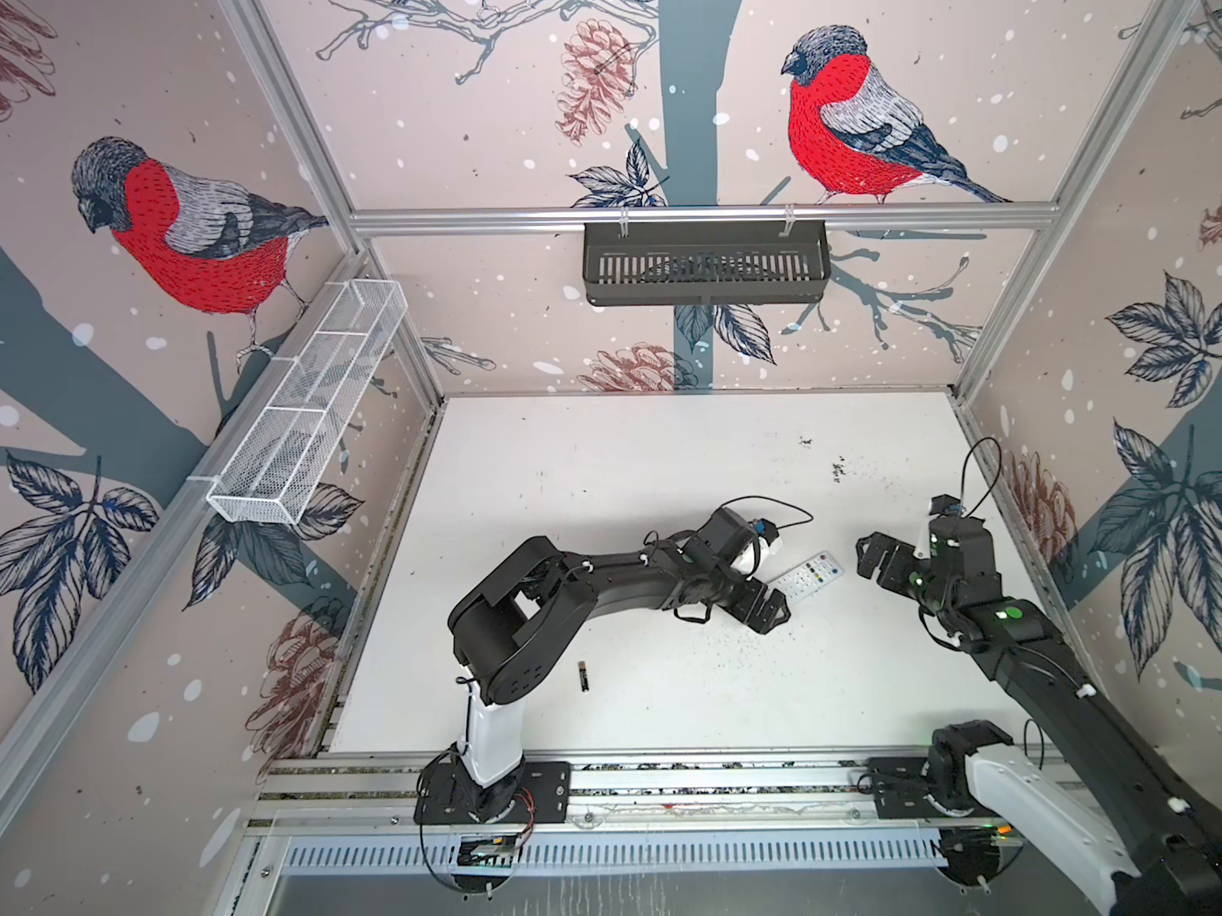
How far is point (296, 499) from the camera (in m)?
0.701
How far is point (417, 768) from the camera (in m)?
0.780
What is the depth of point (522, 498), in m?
1.082
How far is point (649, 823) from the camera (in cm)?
73.1
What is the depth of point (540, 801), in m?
0.738
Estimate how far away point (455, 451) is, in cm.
118.1
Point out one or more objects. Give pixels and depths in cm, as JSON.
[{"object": "white wire mesh basket", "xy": [270, 472], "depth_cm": 72.2}, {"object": "aluminium front rail", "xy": [294, 793], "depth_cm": 76.8}, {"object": "slotted cable duct", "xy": [377, 852], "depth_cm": 71.3}]
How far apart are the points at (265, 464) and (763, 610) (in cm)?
70.2
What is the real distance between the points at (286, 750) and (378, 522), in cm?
40.5
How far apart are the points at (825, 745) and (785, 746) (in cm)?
5.7
